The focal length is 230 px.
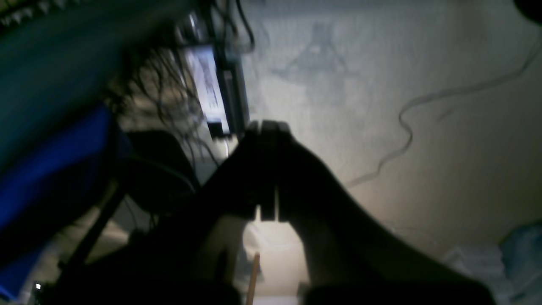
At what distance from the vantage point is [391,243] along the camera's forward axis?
56 millimetres

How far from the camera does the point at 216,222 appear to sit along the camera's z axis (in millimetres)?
63

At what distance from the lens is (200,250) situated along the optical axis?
0.180 ft
